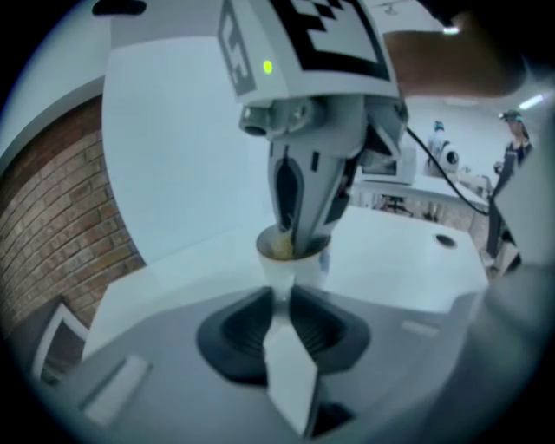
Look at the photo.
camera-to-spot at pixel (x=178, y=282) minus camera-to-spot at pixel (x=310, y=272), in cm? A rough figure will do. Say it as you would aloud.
twelve centimetres
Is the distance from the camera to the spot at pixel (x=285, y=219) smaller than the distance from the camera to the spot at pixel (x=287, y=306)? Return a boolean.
false
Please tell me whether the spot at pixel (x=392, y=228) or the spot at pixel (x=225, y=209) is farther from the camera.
the spot at pixel (x=225, y=209)
